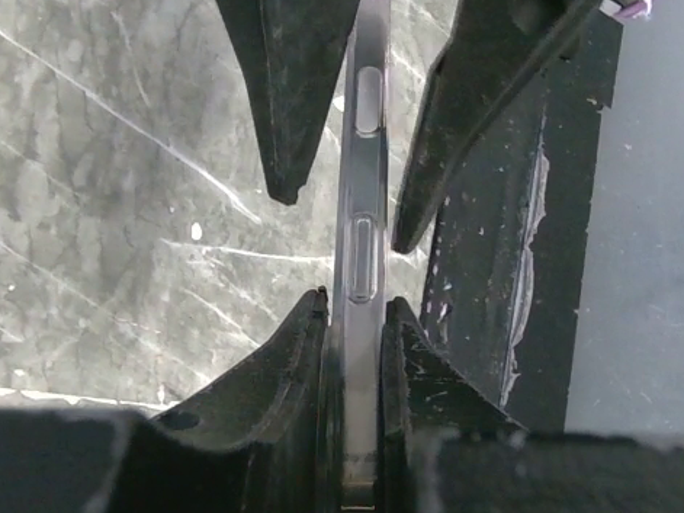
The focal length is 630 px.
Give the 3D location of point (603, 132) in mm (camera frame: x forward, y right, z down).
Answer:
(425, 184, -87)

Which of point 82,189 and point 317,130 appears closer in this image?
point 317,130

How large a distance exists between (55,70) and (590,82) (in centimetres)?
33.1

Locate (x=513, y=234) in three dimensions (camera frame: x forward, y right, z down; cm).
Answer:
(38.9, 10.8, -1.4)

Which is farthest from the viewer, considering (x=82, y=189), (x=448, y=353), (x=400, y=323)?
(x=448, y=353)

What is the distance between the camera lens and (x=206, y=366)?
0.312m

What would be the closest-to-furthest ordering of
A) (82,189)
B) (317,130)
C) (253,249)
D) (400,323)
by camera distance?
(400,323) < (317,130) < (82,189) < (253,249)

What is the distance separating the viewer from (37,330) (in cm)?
28.2

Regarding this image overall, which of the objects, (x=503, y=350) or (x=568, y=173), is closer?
(x=503, y=350)

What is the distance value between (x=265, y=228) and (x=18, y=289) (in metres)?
0.114

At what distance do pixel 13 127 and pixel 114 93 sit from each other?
0.045 meters

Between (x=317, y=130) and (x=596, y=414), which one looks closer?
(x=317, y=130)

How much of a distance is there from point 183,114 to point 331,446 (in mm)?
237

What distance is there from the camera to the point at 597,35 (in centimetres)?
42.4

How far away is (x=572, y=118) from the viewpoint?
41.2cm

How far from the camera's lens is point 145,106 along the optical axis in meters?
0.303

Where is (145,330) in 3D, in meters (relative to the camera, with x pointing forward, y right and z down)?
(0.301, -0.091, 0.034)

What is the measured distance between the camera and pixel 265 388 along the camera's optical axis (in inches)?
3.57

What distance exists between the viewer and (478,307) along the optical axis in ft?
1.235

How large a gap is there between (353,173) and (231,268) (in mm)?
195

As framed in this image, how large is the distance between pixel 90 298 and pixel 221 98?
11.5cm

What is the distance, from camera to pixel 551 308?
0.397 meters

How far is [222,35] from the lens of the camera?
1.045 ft
